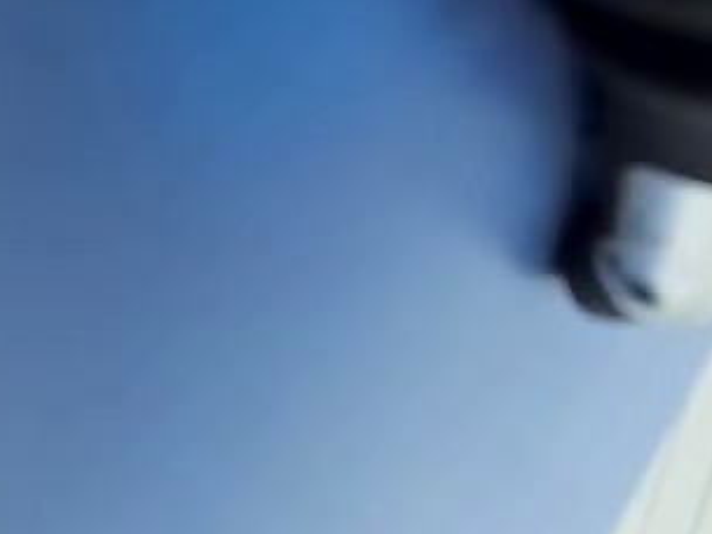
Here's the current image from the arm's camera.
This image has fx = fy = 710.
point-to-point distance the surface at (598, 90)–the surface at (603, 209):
1.3 cm
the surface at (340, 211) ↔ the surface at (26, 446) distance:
3.1 cm
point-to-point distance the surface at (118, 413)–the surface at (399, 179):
3.1 cm
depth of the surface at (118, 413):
5.1 cm
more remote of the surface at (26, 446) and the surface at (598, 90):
the surface at (598, 90)
